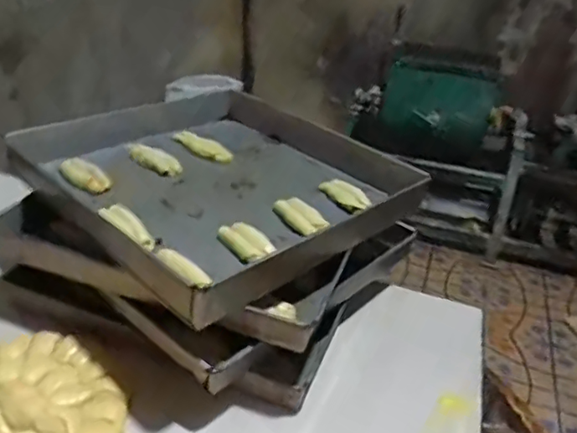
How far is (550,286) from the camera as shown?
8.472ft

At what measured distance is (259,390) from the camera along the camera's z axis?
0.699 m

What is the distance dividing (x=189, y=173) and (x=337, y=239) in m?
0.382

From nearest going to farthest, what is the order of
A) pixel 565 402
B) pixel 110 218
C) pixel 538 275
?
1. pixel 110 218
2. pixel 565 402
3. pixel 538 275

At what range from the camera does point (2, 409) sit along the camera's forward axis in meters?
0.625

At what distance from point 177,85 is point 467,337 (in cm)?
204.2

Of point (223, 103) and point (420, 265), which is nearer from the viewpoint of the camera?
point (223, 103)

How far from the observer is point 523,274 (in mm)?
2662

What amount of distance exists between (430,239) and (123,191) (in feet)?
7.378

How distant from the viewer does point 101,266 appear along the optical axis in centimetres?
67.5

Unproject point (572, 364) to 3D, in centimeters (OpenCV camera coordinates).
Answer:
(107.1, 55.9, 214.3)

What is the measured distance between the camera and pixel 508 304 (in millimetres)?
2356

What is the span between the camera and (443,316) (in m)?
0.901

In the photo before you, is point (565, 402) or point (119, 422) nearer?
point (119, 422)

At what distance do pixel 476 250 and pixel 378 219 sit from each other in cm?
221.0

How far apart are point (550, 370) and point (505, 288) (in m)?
0.457

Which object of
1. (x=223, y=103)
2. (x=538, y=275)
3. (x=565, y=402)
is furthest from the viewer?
(x=538, y=275)

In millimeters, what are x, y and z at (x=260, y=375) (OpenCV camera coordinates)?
(-35, 196, 691)

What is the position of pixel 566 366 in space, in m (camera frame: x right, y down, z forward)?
(1.045, 0.564, 2.136)

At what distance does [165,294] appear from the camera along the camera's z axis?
624 millimetres

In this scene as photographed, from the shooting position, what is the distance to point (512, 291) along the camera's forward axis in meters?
2.466

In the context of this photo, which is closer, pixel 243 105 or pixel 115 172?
pixel 115 172

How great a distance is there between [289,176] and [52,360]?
1.611 ft
